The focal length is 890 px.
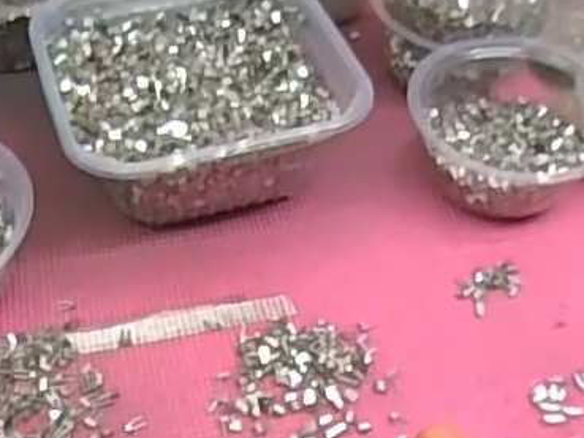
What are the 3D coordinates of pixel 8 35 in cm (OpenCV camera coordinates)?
(-19.1, -12.4, 58.3)

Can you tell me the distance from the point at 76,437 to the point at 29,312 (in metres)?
0.081

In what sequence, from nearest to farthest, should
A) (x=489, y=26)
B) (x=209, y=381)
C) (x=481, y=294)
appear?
(x=209, y=381) < (x=481, y=294) < (x=489, y=26)

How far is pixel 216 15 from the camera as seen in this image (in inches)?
22.56

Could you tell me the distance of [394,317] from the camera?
18.99 inches

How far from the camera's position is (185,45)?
1.837 ft

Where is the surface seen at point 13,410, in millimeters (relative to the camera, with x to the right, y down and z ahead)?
(-137, 94, 428)

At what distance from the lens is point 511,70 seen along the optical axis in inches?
22.78

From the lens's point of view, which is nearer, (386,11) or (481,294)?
(481,294)

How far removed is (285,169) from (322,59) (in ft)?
0.249

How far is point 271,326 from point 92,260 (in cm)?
11.1

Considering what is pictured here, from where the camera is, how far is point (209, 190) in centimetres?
48.8

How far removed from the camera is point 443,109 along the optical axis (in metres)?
0.558

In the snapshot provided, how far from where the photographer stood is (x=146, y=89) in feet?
1.755

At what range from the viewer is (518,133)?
0.558 metres

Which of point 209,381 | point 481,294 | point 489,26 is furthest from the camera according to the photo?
point 489,26

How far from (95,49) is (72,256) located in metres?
0.133

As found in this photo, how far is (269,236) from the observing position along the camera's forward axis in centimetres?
51.6

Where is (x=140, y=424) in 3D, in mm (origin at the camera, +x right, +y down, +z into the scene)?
(-74, 100, 430)

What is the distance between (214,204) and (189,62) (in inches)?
4.20

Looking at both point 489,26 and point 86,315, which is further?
point 489,26

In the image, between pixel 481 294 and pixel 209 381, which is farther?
pixel 481 294

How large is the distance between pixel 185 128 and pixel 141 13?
0.111 m
